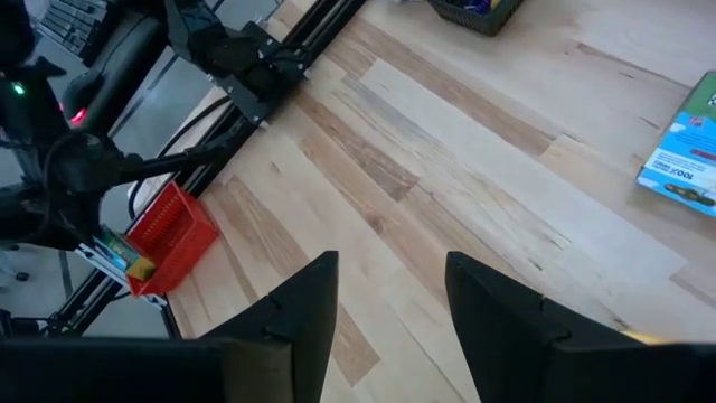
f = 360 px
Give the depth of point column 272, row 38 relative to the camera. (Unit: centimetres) 62.9
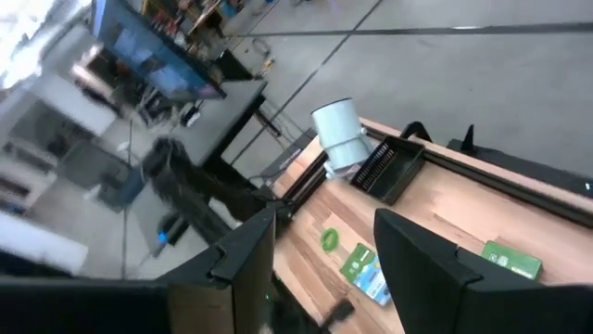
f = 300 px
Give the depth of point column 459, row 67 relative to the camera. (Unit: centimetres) 195.7
